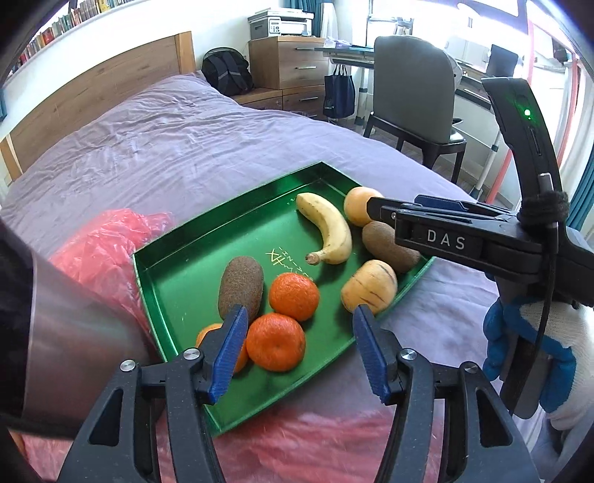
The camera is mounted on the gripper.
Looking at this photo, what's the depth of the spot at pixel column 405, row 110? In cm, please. 77.5
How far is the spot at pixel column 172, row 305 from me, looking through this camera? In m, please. 0.217
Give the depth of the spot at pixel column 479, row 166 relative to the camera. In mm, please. 1102
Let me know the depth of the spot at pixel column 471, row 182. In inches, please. 48.6
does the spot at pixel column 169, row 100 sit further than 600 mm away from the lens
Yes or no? Yes.
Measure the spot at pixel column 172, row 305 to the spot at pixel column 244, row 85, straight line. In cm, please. 158.5
